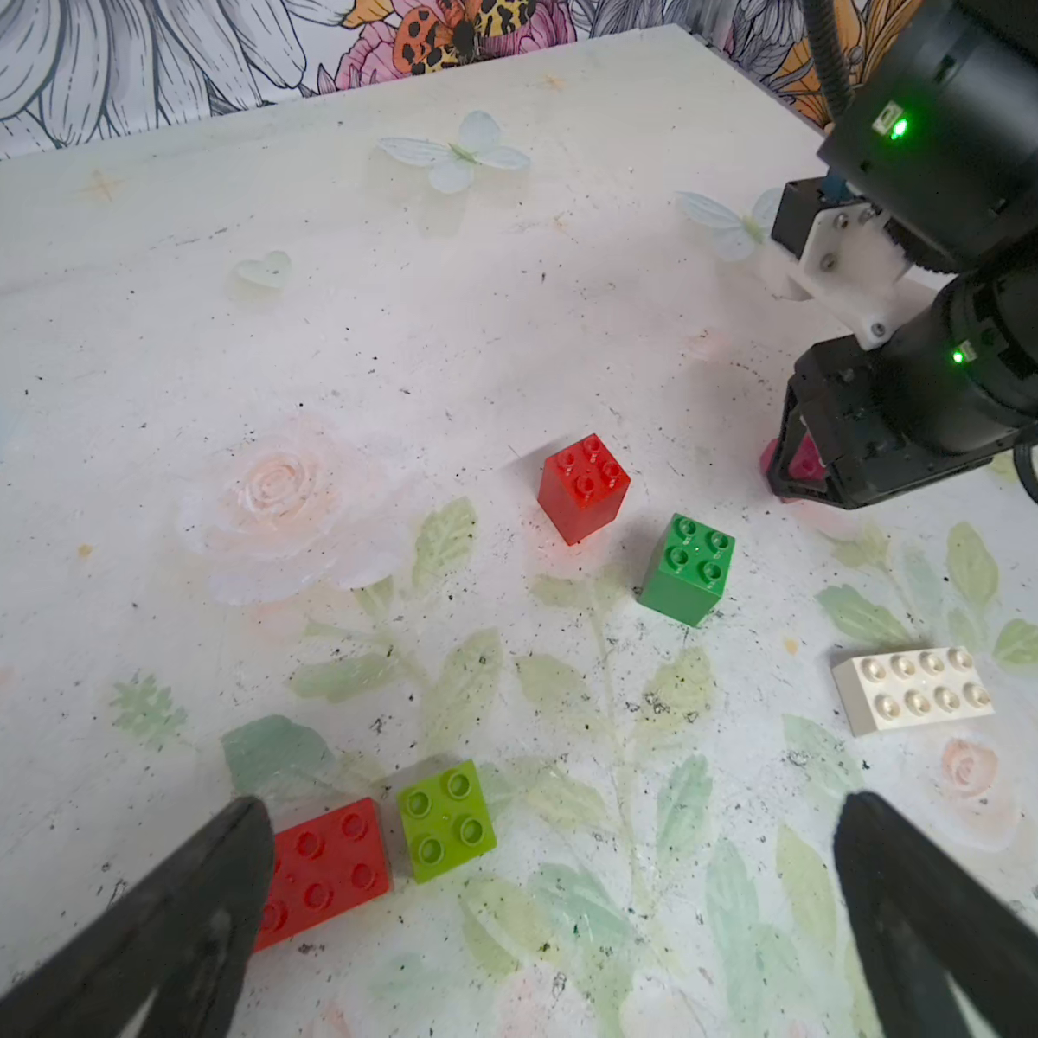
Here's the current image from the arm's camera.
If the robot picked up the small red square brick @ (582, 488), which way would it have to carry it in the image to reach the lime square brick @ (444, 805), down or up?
down
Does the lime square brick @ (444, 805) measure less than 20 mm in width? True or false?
False.
